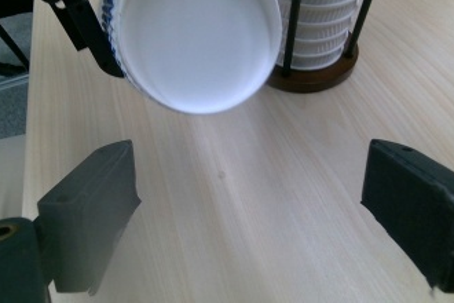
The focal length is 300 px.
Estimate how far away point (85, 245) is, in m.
0.067
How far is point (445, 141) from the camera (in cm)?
23.3
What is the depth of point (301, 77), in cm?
26.2
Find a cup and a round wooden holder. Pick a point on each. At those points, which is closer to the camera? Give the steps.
Cup: pixel (191, 24), depth: about 10.2 cm
Round wooden holder: pixel (304, 81), depth: about 26.0 cm
Compare the depths: 10.2 < 26.0
Answer: cup
